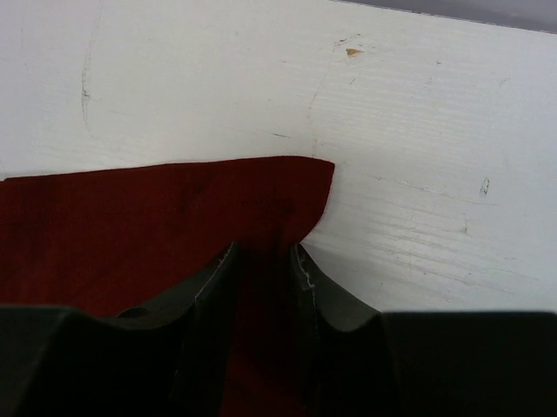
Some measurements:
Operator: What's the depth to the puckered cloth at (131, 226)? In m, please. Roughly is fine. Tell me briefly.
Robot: The puckered cloth at (131, 226) appears at a camera distance of 0.16 m.
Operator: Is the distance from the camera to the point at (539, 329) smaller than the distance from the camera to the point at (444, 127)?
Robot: Yes
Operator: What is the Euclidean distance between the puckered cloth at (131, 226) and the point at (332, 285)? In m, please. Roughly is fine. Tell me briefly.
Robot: The puckered cloth at (131, 226) and the point at (332, 285) are 0.11 m apart.
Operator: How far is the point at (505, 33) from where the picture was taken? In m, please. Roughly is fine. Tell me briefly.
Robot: The point at (505, 33) appears at a camera distance of 0.14 m.
